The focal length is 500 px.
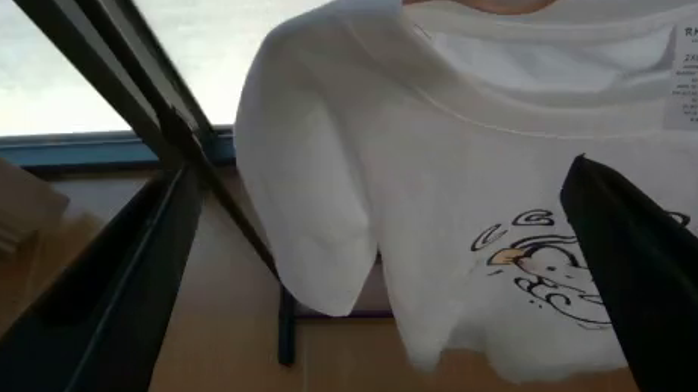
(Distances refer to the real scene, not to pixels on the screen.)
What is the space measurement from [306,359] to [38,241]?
88.6 cm

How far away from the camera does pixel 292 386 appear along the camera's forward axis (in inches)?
49.69

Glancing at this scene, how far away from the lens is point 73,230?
4.850 feet

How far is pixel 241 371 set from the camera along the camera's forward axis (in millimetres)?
1287

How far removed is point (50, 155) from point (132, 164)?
25.6 cm

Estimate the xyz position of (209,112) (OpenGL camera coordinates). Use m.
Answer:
(-0.409, 0.244, -1.451)

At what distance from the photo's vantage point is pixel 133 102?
3.408 feet

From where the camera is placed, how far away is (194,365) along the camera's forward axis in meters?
1.299

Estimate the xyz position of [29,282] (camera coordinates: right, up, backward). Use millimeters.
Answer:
(-921, -249, -1412)

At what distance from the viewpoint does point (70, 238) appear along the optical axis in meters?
1.469

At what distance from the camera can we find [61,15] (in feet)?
2.702

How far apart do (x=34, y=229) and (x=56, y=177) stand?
0.719 ft

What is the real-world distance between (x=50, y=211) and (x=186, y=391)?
644 millimetres

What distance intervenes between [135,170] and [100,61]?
26.43 inches

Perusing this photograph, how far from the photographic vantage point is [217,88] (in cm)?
135.7

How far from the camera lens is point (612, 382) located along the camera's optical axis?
1208mm

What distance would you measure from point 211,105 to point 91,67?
49.6cm

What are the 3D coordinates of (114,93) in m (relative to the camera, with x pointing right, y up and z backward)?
(-0.480, 0.211, -1.008)
